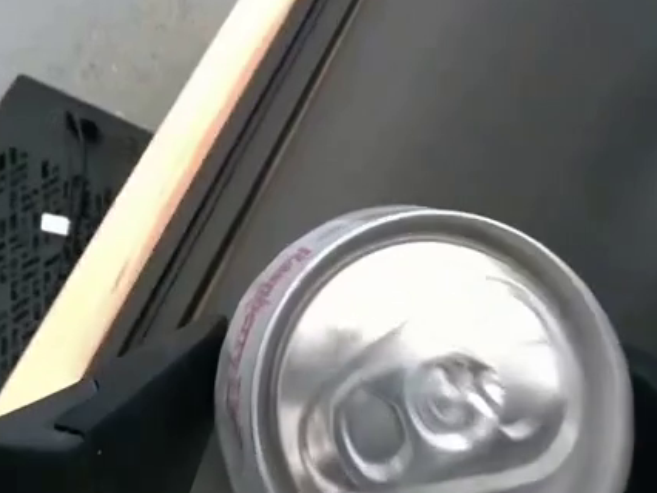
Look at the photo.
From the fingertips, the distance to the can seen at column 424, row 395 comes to 4 cm.
